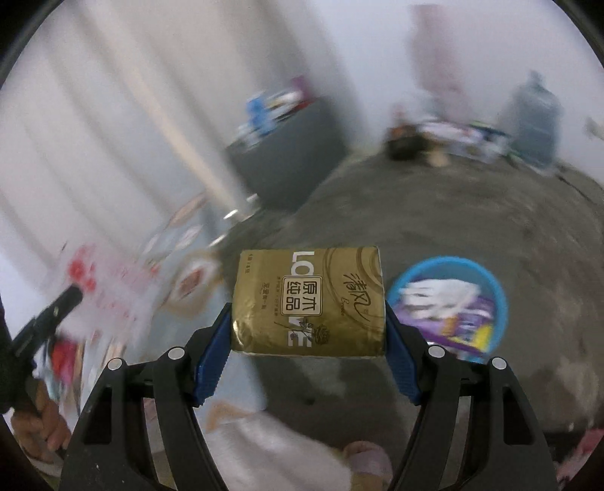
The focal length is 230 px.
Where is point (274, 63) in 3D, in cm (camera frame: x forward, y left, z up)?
(103.0, 21.6, 107.8)

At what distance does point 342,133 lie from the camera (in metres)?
1.182

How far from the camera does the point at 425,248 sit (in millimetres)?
690

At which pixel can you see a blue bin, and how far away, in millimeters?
(494, 287), 337 millimeters

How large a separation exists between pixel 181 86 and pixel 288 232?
0.927 m

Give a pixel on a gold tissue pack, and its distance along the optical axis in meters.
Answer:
(309, 301), 0.093 meters

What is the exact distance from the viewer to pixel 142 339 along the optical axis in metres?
0.286

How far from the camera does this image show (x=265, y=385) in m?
0.597

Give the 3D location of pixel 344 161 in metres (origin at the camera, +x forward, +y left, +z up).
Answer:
(1.243, -0.188, 0.489)

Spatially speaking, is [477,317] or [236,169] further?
[236,169]

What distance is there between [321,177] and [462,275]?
90.3 centimetres

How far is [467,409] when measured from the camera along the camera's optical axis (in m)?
0.352

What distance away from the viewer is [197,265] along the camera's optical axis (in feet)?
1.114

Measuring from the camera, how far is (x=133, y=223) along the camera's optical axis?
1070 millimetres

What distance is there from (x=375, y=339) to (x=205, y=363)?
2.55 inches

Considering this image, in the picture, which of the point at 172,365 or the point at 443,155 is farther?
the point at 443,155

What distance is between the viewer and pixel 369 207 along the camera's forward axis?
917mm

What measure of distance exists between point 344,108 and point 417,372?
1.324 meters

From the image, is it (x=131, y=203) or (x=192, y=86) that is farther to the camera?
(x=131, y=203)
